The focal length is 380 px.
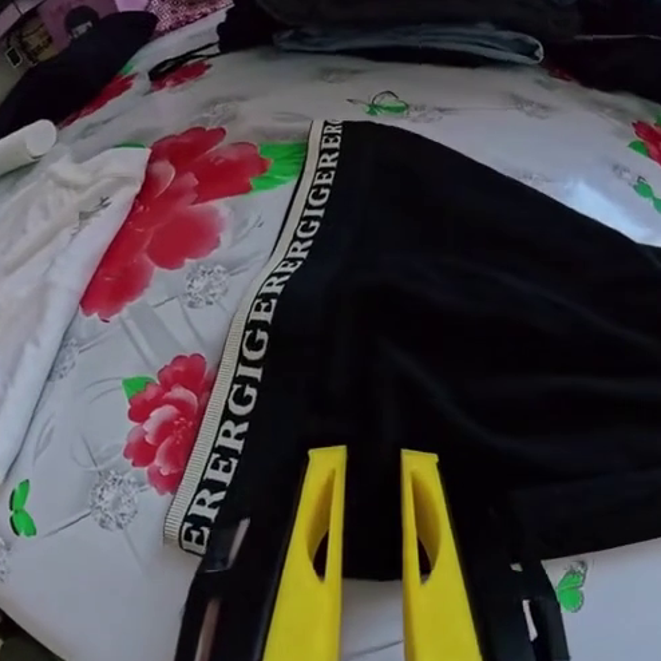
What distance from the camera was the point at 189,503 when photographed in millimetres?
188

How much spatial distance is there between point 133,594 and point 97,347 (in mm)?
176

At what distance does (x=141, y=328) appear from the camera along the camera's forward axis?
262 millimetres

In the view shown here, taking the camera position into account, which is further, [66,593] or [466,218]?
[466,218]

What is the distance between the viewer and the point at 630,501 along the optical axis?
0.524ft

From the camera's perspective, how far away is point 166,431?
218 mm

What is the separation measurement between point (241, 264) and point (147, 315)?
7.6cm

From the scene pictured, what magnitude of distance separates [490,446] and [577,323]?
0.103 meters

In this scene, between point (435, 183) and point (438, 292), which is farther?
point (435, 183)

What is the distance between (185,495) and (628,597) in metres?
0.268

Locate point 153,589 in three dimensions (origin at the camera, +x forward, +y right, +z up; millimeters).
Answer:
(167, -107, -135)

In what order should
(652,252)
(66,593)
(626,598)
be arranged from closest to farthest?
(626,598)
(66,593)
(652,252)

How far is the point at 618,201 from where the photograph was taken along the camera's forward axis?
0.287m

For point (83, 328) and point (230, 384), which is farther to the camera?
point (83, 328)

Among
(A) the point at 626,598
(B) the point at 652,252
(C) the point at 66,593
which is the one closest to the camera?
(A) the point at 626,598

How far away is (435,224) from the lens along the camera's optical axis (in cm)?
27.2

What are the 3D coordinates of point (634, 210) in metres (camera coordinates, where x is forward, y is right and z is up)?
(0.281, 0.269, 0.135)

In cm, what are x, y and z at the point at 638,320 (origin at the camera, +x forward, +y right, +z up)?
(21.5, 21.3, 2.3)

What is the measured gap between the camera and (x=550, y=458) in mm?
181

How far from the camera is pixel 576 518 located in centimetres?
16.2

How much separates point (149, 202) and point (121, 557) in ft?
0.959

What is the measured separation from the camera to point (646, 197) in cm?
29.1

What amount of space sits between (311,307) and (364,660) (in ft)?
0.660
